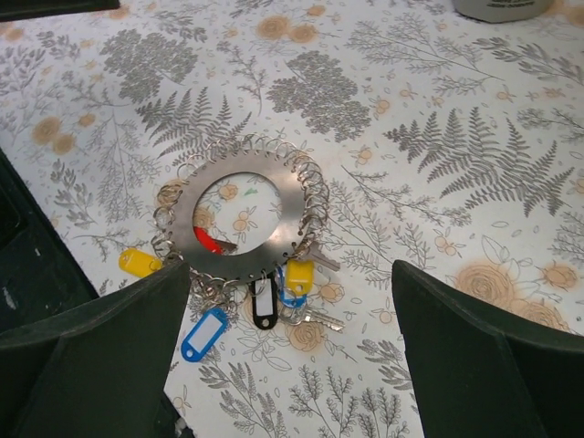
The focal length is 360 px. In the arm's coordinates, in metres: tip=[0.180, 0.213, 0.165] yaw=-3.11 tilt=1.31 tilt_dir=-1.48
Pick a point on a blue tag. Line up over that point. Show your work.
Blue tag: pixel (212, 324)
Where the gripper would land: (328, 325)
Offset right in the image ≈ -0.098 m
Offset up in the image ≈ 0.002 m
Image right, in the arm's axes = (cos(yaw), sin(yaw)) = (cos(-3.11), sin(-3.11)) = (-1.000, -0.032)
Image up, in the arm's axes = (-sin(yaw), cos(yaw)) = (0.032, -1.000)
Move = offset right × image right + offset up × image up = -0.098 × (-1.000, -0.032) + 0.002 × (0.032, -1.000) = (0.098, 0.001) m
New position = tip + move = (0.180, 0.213) + (0.098, 0.001) = (0.278, 0.214) m
Distance to move = √(0.098² + 0.001²) = 0.098 m
Lined up before moving (within 0.02 m)? 0.098 ≥ 0.02, so no
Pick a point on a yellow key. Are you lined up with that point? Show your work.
Yellow key: pixel (139, 264)
Where the gripper would land: (328, 325)
Offset right in the image ≈ -0.175 m
Offset up in the image ≈ 0.059 m
Image right, in the arm's axes = (cos(yaw), sin(yaw)) = (cos(-3.11), sin(-3.11)) = (-1.000, -0.032)
Image up, in the arm's axes = (-sin(yaw), cos(yaw)) = (0.032, -1.000)
Move = offset right × image right + offset up × image up = -0.175 × (-1.000, -0.032) + 0.059 × (0.032, -1.000) = (0.177, -0.053) m
New position = tip + move = (0.180, 0.213) + (0.177, -0.053) = (0.357, 0.160) m
Distance to move = √(0.177² + (-0.053)²) = 0.185 m
Lined up (within 0.02 m)? 0.185 ≥ 0.02, so no
